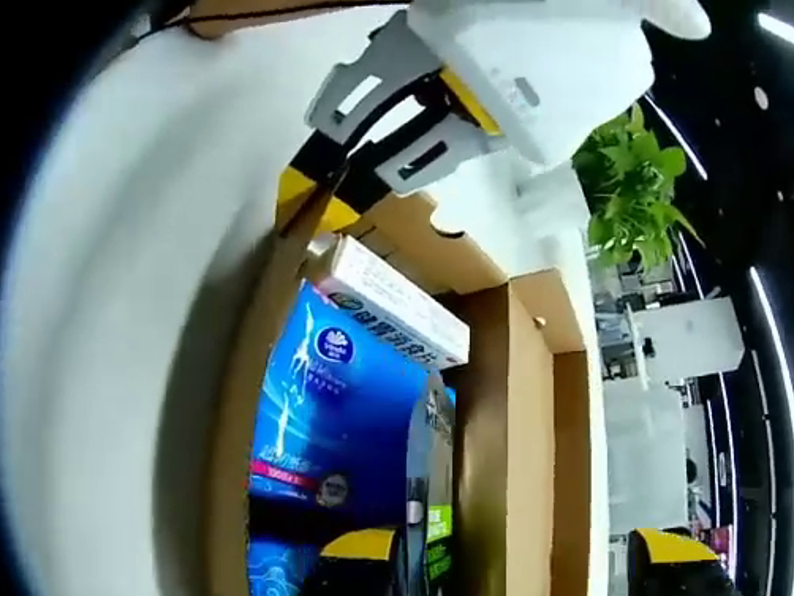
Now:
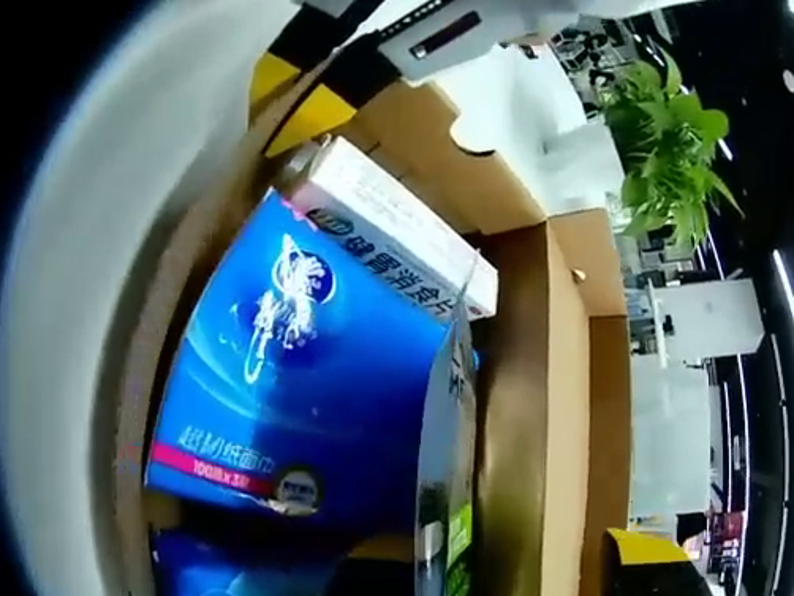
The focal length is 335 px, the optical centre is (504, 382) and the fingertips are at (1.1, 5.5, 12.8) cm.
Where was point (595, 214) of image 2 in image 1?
[551, 273]
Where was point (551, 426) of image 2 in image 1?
[513, 447]
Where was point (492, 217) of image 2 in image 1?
[464, 281]
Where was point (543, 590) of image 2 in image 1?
[508, 585]
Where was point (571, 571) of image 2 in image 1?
[541, 571]
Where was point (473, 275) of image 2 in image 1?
[449, 334]
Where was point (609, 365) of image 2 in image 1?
[571, 396]
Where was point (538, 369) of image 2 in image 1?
[502, 404]
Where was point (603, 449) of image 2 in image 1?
[566, 471]
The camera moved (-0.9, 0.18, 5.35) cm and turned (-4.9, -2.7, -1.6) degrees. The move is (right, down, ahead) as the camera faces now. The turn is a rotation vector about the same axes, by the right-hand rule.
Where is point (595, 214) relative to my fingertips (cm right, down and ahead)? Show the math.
Same point in image 1: (551, 273)
Lens distortion: too large to triangulate
Depth ≈ 18.8 cm
Right of the camera ≈ 5.8 cm
Down from the camera ≈ -10.8 cm
Offset = (right, down, depth) - fingertips = (5.8, -10.8, 18.8) - (1.1, 5.5, 12.8) = (4.7, -16.3, 6.0) cm
Would the fingertips close on that exact spot? no
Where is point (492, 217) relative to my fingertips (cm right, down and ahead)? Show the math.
Same point in image 1: (464, 281)
Lens distortion: too large to triangulate
Depth ≈ 18.2 cm
Right of the camera ≈ -0.7 cm
Down from the camera ≈ -9.9 cm
Offset = (right, down, depth) - fingertips = (-0.7, -9.9, 18.2) - (1.1, 5.5, 12.8) = (-1.8, -15.4, 5.4) cm
Would the fingertips close on that exact spot? no
